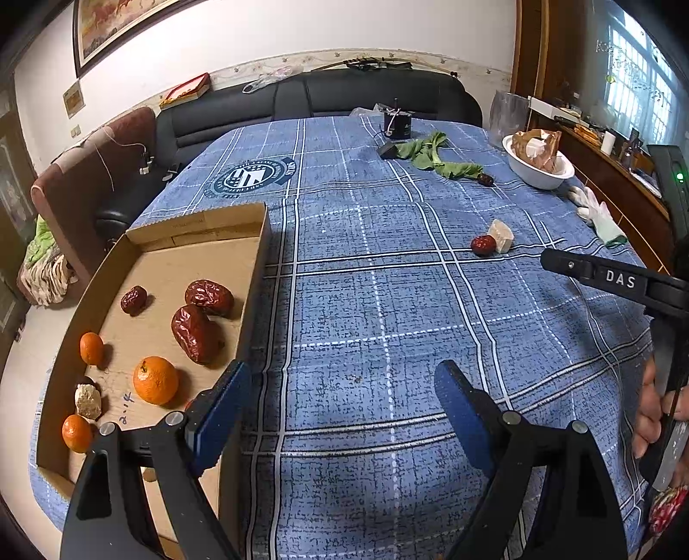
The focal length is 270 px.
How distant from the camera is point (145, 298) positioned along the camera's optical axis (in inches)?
8.11

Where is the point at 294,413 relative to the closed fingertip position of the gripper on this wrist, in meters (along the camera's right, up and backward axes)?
(-0.031, -0.045, -0.025)

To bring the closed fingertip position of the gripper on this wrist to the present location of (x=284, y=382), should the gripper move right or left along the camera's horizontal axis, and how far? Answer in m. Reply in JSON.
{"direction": "left", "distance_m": 0.039}

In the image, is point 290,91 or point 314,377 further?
point 290,91

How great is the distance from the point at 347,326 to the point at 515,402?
0.459 ft

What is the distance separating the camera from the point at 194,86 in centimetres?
97.4

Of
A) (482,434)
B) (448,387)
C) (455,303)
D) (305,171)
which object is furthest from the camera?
(305,171)

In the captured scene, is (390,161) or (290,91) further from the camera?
(290,91)

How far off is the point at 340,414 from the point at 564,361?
0.19 m

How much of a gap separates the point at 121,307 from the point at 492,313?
0.34 meters

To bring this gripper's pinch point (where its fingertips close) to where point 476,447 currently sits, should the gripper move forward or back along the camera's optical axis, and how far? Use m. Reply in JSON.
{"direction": "back", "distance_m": 0.065}

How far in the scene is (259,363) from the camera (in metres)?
0.18

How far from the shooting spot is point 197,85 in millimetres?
975

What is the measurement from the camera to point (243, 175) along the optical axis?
381 millimetres

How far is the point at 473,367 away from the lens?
17.0 cm

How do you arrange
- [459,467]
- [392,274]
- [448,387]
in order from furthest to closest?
[392,274] → [459,467] → [448,387]

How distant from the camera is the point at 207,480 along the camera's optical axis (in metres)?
0.12

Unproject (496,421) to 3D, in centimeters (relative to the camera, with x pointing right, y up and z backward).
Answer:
(4.9, -4.2, -6.7)

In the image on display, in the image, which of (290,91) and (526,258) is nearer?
(526,258)

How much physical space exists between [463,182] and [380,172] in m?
0.13

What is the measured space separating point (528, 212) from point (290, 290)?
0.34m

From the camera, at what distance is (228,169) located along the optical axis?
404 millimetres

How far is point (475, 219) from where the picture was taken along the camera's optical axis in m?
0.28

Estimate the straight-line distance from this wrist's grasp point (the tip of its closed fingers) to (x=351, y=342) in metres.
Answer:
0.06

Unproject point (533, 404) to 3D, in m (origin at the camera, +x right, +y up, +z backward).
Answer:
(0.138, -0.083, -0.142)

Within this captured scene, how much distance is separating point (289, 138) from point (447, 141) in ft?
1.09

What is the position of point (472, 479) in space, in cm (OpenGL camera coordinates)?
(7.9, -11.6, -11.7)
